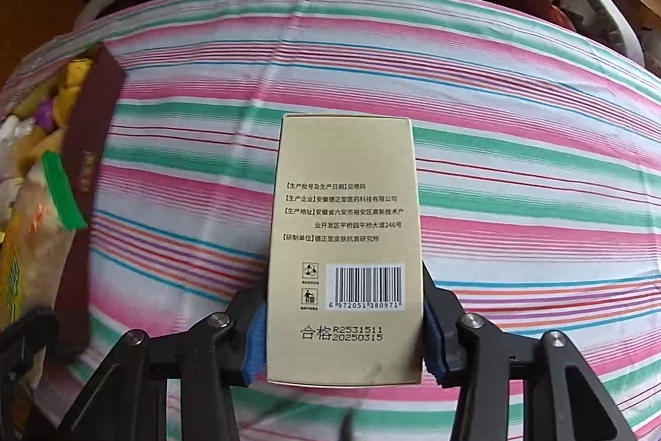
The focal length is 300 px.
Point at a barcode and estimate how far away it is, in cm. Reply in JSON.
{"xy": [365, 286], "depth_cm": 8.8}
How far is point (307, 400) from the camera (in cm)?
12.7
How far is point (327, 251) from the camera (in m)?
0.092
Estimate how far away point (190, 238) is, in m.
0.166
